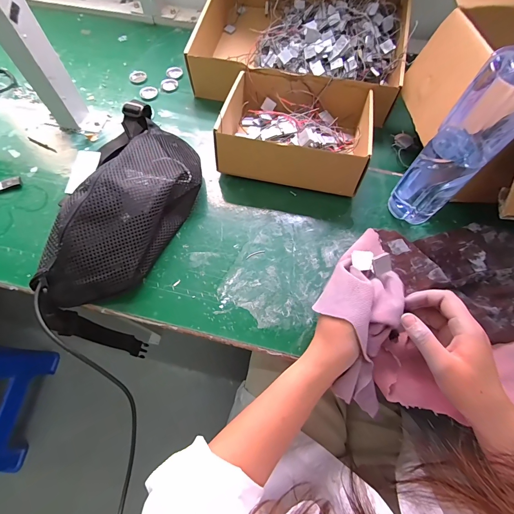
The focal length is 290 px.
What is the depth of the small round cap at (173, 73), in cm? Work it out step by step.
Edges: (165, 73), (183, 73)
Physical size: about 3.4 cm
Size in pixels = 183 - 165 = 18 px
Distance = focal length * physical size / size in pixels = 290 * 3.4 / 18 = 54.8 cm
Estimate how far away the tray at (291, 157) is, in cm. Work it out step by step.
Edges: (216, 120), (372, 150)
Physical size: about 23.8 cm
Size in pixels = sqrt((372 - 216)^2 + (150 - 120)^2) = 159 px
Distance = focal length * physical size / size in pixels = 290 * 23.8 / 159 = 43.4 cm
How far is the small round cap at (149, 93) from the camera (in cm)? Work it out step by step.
Edges: (139, 93), (158, 93)
Physical size: about 3.5 cm
Size in pixels = 158 - 139 = 19 px
Distance = focal length * physical size / size in pixels = 290 * 3.5 / 19 = 53.4 cm
